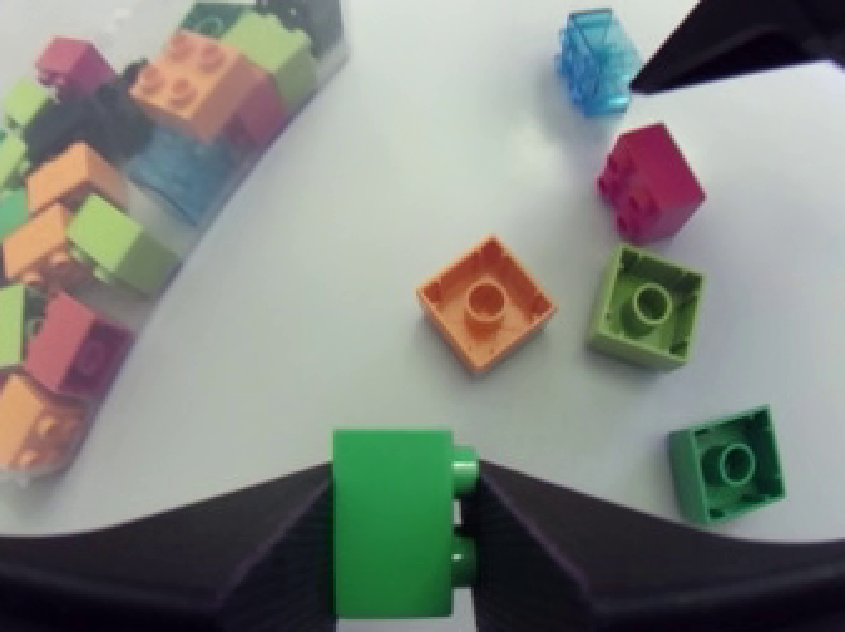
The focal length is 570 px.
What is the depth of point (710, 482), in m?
0.16
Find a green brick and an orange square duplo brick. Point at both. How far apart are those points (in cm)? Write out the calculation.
Green brick: pixel (643, 322), depth ≈ 16.9 cm
Orange square duplo brick: pixel (487, 304), depth ≈ 18.2 cm
Gap in the image plane ≈ 4.9 cm
Depth gap = 18.2 - 16.9 = 1.3 cm
Distance = sqrt(gap in the image plane^2 + depth gap^2) = sqrt(4.9^2 + 1.3^2) = 5.1 cm
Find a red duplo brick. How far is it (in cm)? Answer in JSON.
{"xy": [81, 342], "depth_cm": 16.9}
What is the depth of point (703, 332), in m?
0.18
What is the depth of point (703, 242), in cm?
19.4
